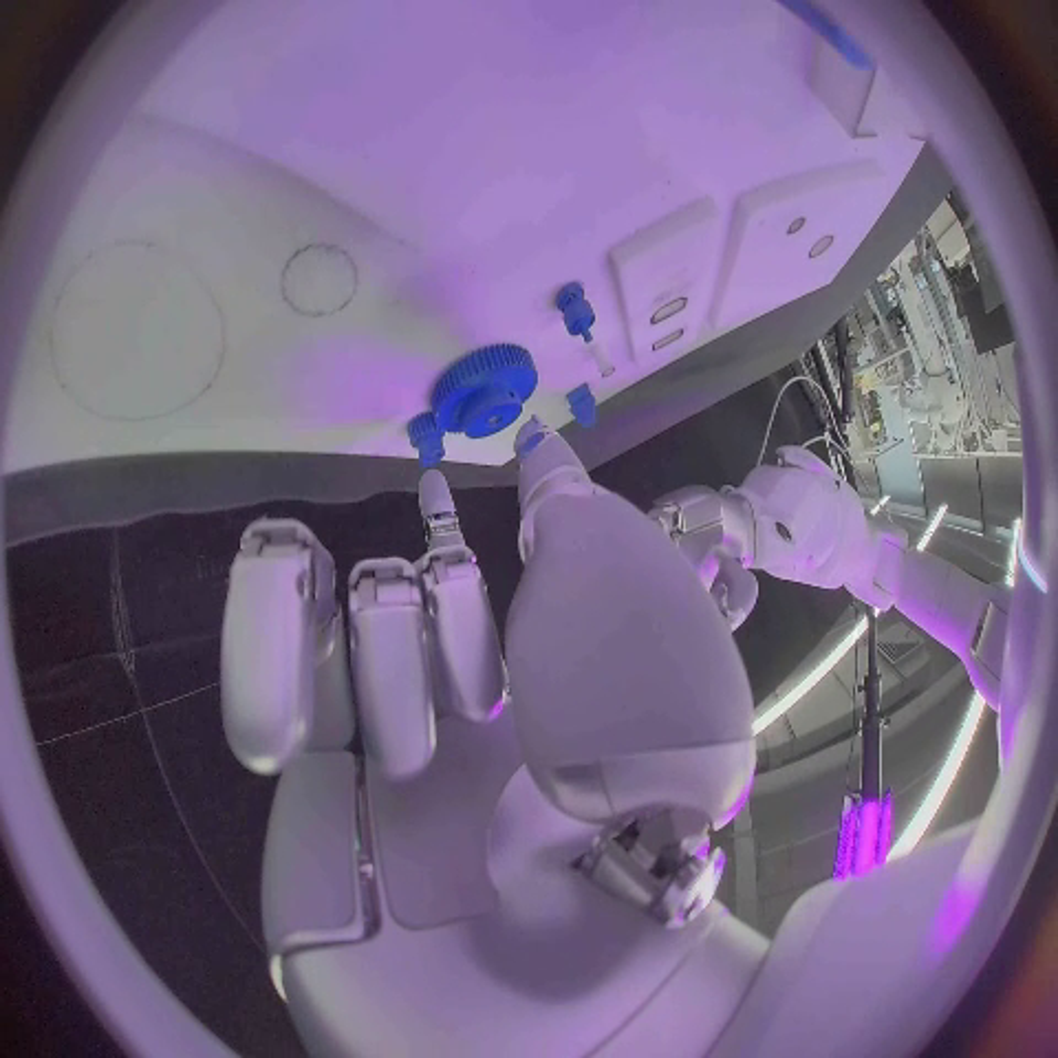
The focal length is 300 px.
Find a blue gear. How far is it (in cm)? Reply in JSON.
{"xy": [483, 391], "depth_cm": 14.2}
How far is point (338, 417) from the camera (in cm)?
12.8
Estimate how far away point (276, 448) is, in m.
0.12
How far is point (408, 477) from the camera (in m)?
0.24
